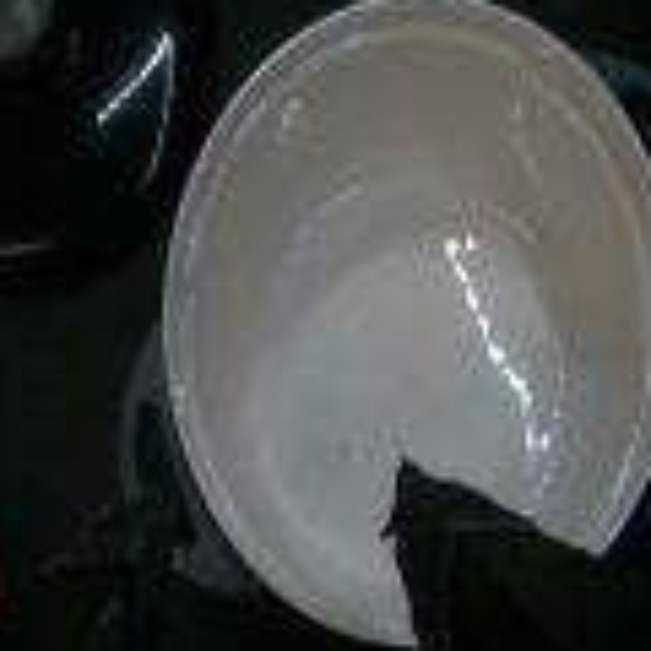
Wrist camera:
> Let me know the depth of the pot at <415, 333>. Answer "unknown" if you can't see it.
Depth: 25 centimetres.
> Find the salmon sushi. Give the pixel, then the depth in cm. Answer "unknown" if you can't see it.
unknown
